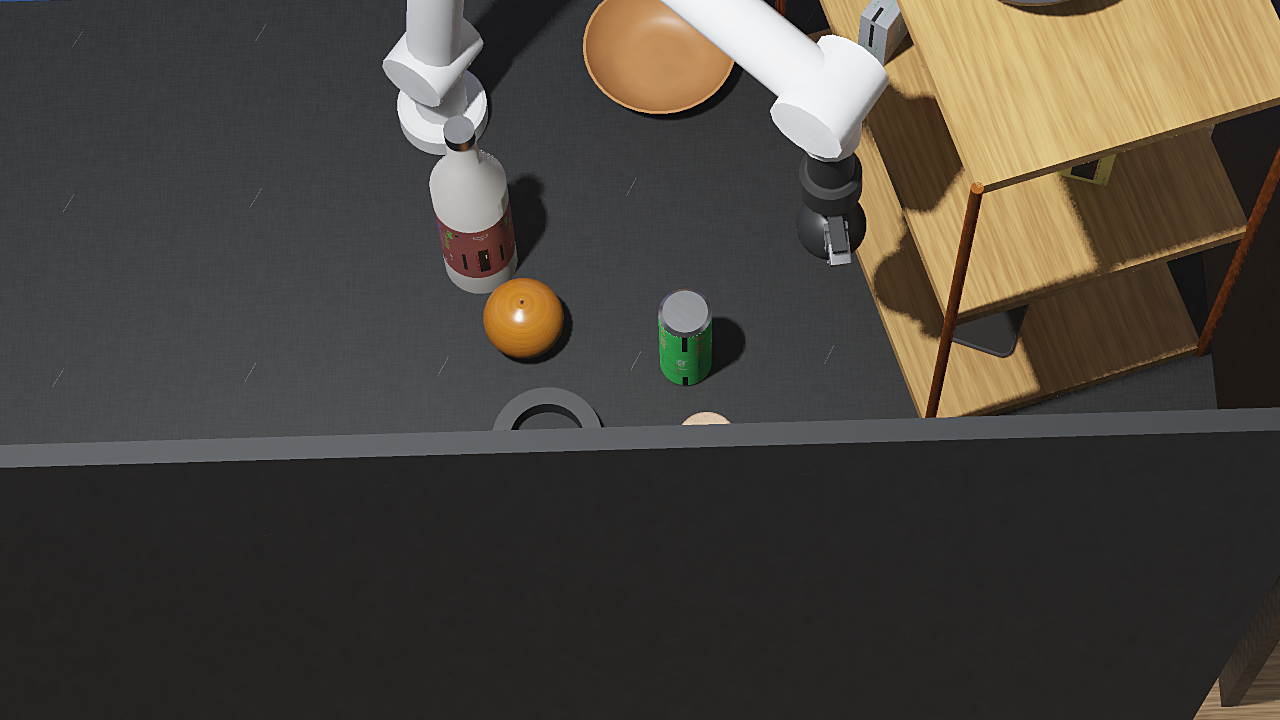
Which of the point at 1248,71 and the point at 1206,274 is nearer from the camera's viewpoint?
the point at 1248,71

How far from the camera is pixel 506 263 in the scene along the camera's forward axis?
2.949 meters

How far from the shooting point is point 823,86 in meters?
2.437

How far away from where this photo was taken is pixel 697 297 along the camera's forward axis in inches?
111.52

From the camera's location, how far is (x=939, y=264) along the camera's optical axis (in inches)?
104.79

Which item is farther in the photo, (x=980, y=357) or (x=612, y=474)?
(x=980, y=357)

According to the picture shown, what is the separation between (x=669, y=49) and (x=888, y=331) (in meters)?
0.404

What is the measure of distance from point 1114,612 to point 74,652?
40.42 inches

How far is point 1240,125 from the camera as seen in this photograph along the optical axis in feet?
10.978

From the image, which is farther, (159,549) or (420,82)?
(420,82)

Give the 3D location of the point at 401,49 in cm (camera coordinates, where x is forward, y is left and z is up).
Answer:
(290.6, 24.2, 31.5)

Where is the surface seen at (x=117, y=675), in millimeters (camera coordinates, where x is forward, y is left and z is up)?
(2918, 533, -322)

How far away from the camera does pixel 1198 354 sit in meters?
2.937

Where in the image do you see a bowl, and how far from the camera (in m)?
(651, 57), 3.083 m

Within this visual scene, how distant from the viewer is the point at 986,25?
243.7 centimetres

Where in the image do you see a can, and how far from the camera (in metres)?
(685, 336), 2.820 metres

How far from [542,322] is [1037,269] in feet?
1.731

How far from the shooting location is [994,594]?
107.72 inches

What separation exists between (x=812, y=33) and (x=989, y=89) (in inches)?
26.91
